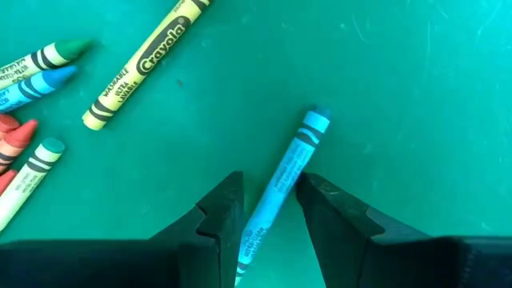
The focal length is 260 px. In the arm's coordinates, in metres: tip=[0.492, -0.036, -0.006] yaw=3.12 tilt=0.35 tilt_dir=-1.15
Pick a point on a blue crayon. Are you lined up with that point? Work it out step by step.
Blue crayon: at (282, 184)
Spot straight below the gripper: (279, 185)
Gap right in the picture ≈ 0.002 m
Gap up in the picture ≈ 0.003 m
Picture right, in the arm's axes = (cos(yaw), sin(yaw)) = (cos(3.12), sin(3.12)) = (-1.000, 0.022)
Picture up, in the arm's axes = (-sin(yaw), cos(yaw)) = (-0.022, -1.000)
Move = gap right × picture right + gap up × picture up = 0.002 × (-1.000, 0.022) + 0.003 × (-0.022, -1.000) = (-0.002, -0.003) m
Goal = tip + move = (0.492, -0.036) + (-0.002, -0.003) = (0.490, -0.039) m
Length of the move = √((-0.002)² + (-0.003)²) = 0.004 m
Lined up (within 0.02 m)? 0.004 < 0.02, so yes
